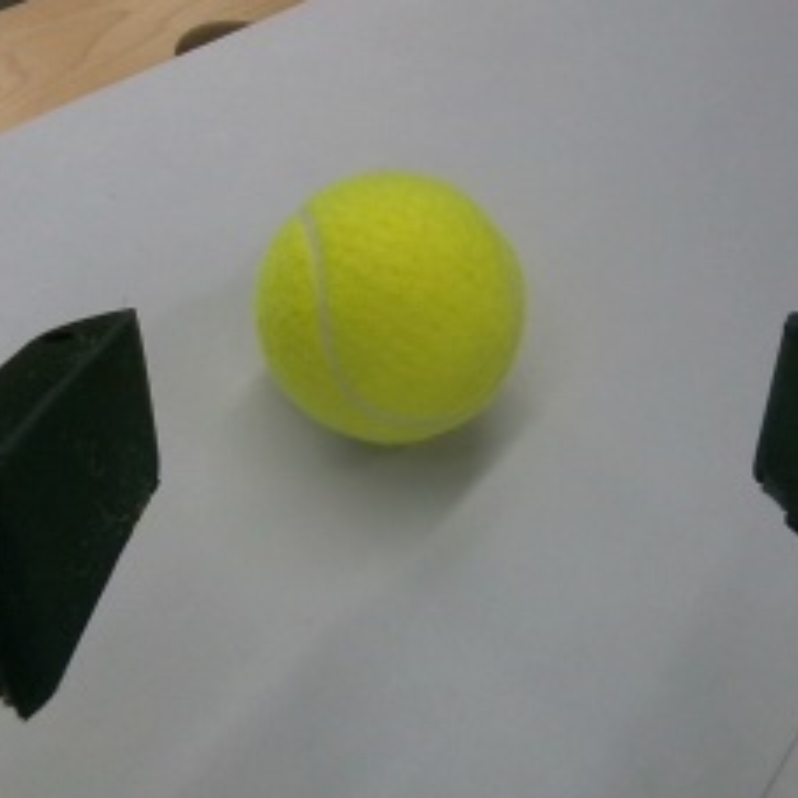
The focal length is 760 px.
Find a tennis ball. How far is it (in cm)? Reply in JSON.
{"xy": [390, 274], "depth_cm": 16.3}
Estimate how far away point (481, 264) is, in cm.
17.0
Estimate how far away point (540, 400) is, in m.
0.22
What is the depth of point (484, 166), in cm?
27.9
